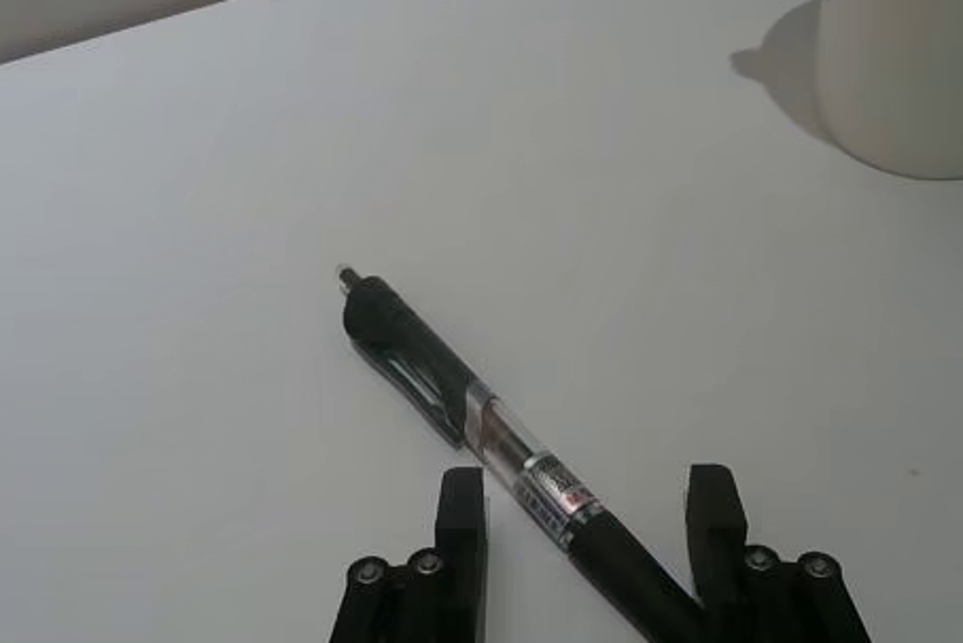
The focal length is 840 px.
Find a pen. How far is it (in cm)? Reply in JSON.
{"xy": [384, 329], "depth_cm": 20.0}
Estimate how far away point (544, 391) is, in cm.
19.9
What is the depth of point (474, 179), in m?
0.24
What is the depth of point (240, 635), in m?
0.17
